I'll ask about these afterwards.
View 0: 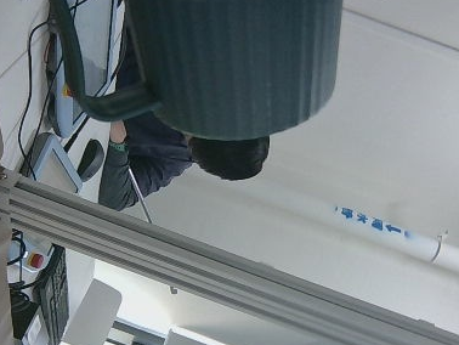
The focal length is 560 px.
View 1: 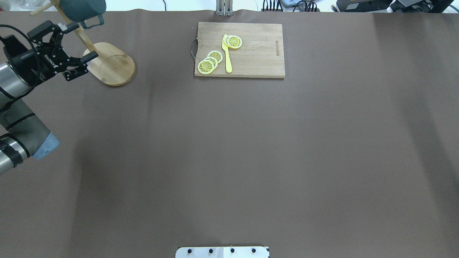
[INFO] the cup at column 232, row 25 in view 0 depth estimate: 0.179 meters
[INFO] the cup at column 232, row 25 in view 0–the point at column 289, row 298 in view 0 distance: 0.455 meters
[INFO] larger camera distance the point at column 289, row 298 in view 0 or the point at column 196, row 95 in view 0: The point at column 289, row 298 in view 0
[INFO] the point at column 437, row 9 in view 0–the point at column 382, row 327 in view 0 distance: 2.016 meters
